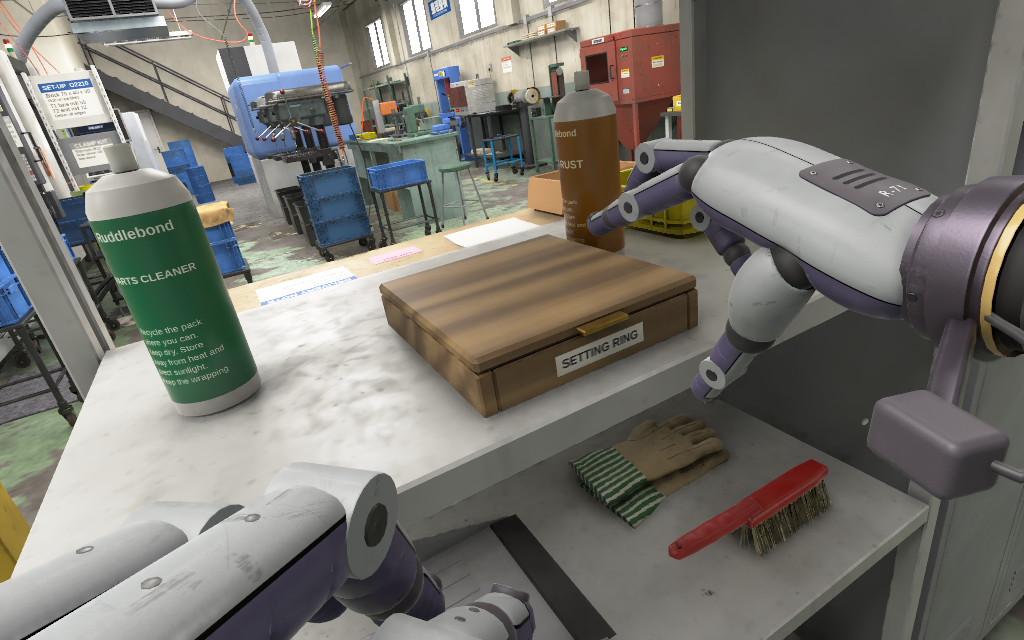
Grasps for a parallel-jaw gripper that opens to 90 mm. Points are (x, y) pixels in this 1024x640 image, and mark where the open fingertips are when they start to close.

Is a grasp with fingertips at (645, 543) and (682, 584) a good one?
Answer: No

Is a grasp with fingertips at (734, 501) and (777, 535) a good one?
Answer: Yes

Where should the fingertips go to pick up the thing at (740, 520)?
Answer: [[734, 501], [776, 536]]

